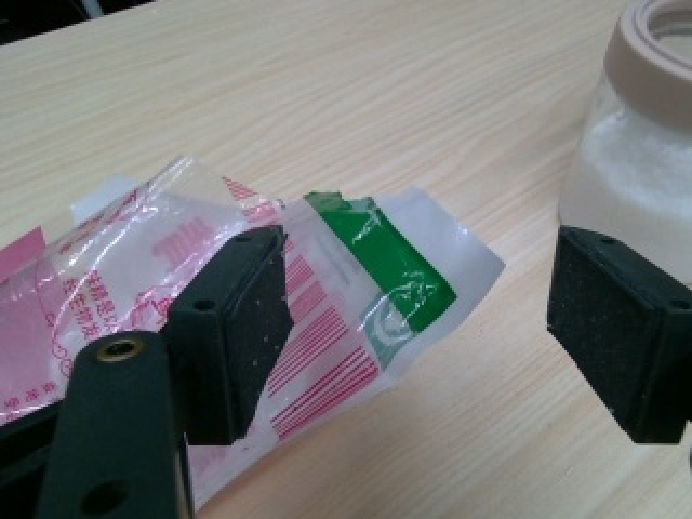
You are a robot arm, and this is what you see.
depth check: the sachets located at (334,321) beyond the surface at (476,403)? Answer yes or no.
No

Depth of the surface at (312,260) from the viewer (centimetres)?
About 11.3 cm from the camera.

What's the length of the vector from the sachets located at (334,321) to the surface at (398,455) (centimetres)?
approx 8.0 cm

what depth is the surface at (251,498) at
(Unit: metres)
The camera is 0.161 m from the surface at (251,498).

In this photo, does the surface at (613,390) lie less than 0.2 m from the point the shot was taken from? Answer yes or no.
Yes

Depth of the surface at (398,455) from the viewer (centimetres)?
I'd say 16.3 cm.

